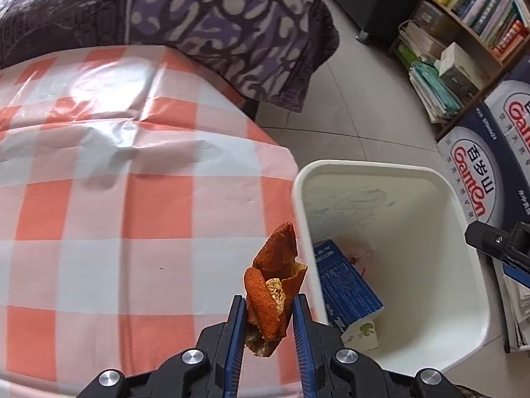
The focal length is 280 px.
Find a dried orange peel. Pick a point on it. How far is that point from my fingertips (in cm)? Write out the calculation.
Where the fingertips would meet: pixel (269, 308), depth ~ 13.1 cm
Dried orange peel: pixel (274, 280), depth ~ 12.1 cm
Ahead = object depth - fingertip depth = 12.1 - 13.1 = -1.0 cm
Right of the fingertips ~ 0.2 cm
Down from the fingertips ~ -1.5 cm
Straight-line distance = sqrt(ahead**2 + right**2 + down**2) = sqrt((-1.0)**2 + 0.2**2 + (-1.5)**2) = 1.8 cm
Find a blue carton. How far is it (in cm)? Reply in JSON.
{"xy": [354, 305], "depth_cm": 37.0}
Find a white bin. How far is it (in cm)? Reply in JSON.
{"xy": [423, 271], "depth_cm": 35.0}
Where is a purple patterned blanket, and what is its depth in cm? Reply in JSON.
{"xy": [231, 3], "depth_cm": 28.4}
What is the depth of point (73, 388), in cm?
14.2
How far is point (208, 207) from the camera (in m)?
0.215
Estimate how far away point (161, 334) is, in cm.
17.4
